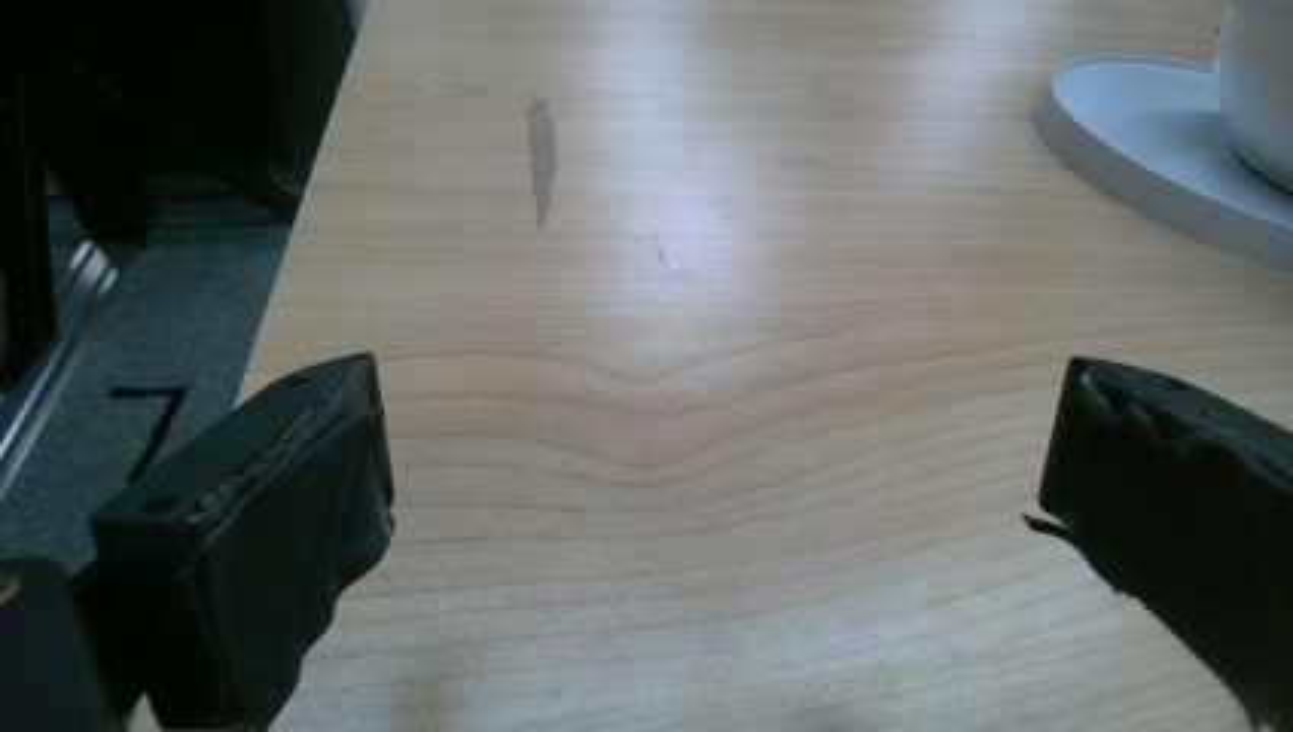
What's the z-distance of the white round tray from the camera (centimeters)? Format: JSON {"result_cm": 28.8}
